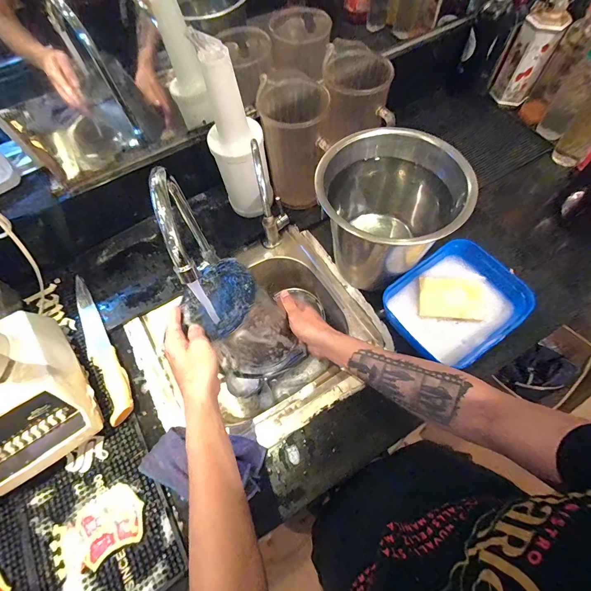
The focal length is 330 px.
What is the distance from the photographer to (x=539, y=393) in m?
1.160

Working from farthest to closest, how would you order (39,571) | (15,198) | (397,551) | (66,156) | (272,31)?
(66,156) > (272,31) > (15,198) > (39,571) > (397,551)

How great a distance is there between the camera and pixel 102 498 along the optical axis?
48.1 centimetres

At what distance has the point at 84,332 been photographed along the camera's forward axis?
23.48 inches

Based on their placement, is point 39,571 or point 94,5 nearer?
point 39,571

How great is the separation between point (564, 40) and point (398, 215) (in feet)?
1.927

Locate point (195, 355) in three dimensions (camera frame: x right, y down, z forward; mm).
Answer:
(-125, 75, 404)

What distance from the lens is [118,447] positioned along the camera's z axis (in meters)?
0.512

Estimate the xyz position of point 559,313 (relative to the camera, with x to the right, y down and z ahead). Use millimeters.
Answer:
(897, 60, 1108)

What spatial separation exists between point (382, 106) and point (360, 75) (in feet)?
0.282

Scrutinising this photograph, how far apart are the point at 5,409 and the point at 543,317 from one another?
4.769 feet

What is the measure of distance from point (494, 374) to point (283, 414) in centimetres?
105.5

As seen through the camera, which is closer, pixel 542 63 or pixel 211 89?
pixel 211 89

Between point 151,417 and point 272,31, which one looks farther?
point 272,31

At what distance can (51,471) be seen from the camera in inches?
19.61

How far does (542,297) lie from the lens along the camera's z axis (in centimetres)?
110.3

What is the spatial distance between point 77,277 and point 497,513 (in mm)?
750

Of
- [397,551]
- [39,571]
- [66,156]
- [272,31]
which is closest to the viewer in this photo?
[397,551]

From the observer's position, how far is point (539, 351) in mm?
1181

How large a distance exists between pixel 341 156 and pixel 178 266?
0.294 meters

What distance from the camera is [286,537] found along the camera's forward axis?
121.2cm

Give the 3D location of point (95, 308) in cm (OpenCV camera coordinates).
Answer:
(-38.2, 2.4, 62.0)

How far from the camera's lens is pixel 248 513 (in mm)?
359
